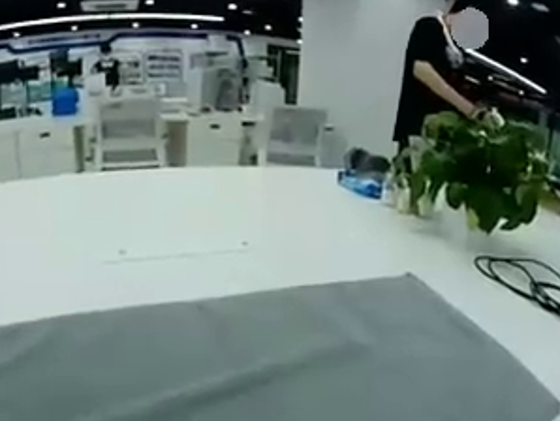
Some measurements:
Along the camera's viewing axis, the surface at (192, 29) is 6.08 metres out.
The surface at (27, 316) appears at a camera distance of 0.39 metres.
Between the surface at (145, 326) and the surface at (123, 168), the one that comes first in depth is the surface at (145, 326).
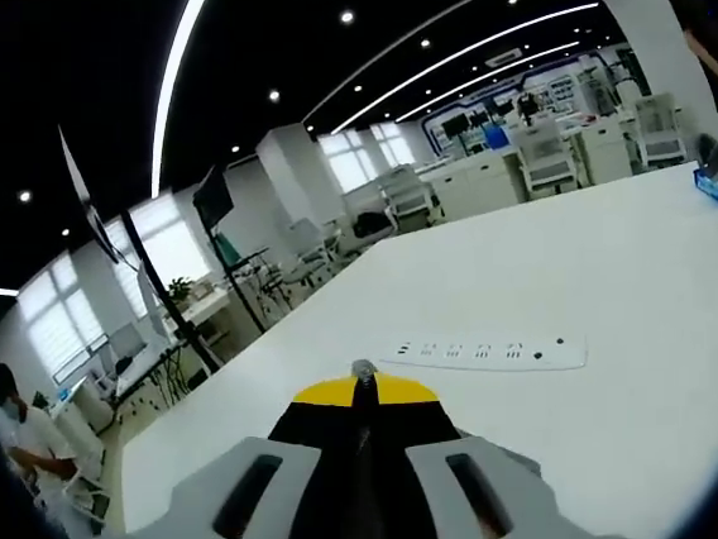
Along the camera's viewing axis, the surface at (306, 268) is 3.13 metres out.
The surface at (535, 363) appears at a camera distance of 0.24 metres.
Between the surface at (502, 247) and the surface at (362, 246), the one that comes first in depth is the surface at (502, 247).
